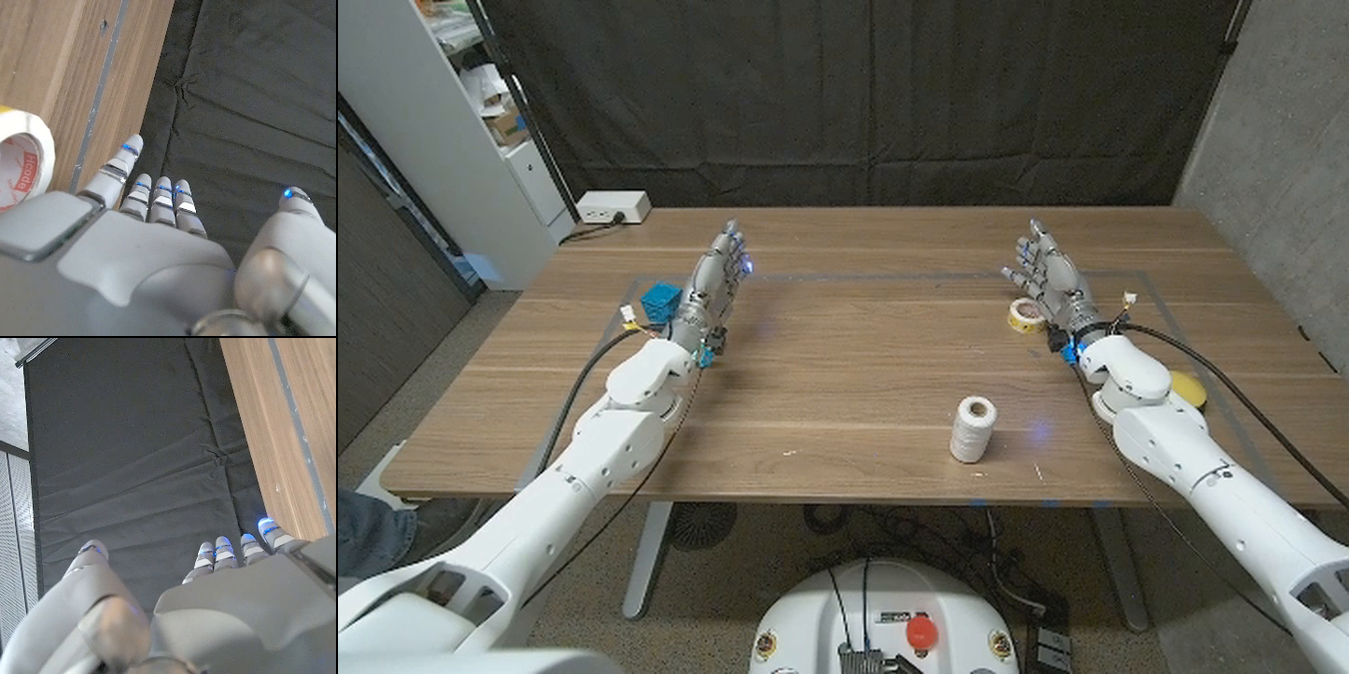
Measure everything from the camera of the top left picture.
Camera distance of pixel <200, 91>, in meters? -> About 0.643 meters from the camera.
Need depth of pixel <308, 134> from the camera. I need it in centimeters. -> It's about 66.3 centimeters away.
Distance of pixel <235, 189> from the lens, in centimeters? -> It's about 64.4 centimeters away.
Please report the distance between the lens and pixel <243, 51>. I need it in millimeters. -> The camera is 659 millimeters from pixel <243, 51>.
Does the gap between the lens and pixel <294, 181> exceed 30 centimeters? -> Yes
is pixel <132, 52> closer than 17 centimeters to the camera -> No
